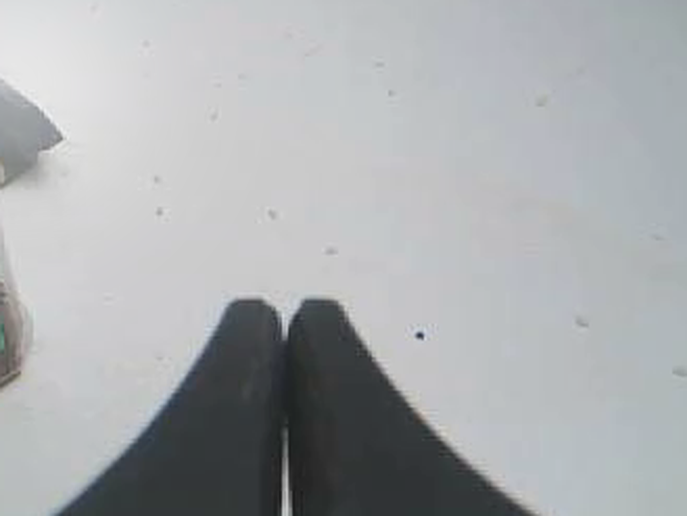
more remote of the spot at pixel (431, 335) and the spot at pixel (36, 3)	spot at pixel (36, 3)
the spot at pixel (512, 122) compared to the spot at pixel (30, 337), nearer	spot at pixel (30, 337)
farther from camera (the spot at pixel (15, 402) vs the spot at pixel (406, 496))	spot at pixel (15, 402)
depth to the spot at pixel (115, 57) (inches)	20.5
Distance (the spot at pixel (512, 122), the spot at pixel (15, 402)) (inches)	10.1
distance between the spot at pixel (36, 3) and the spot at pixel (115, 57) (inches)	3.2
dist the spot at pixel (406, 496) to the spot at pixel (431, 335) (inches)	11.9
